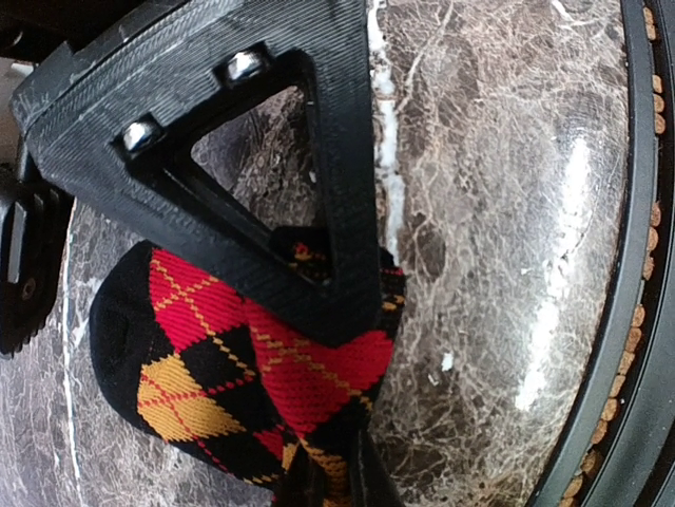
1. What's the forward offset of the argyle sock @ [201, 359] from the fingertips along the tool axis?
25 millimetres.
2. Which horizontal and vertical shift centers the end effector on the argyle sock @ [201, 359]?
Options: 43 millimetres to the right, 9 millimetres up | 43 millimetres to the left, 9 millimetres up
43 millimetres to the left, 9 millimetres up
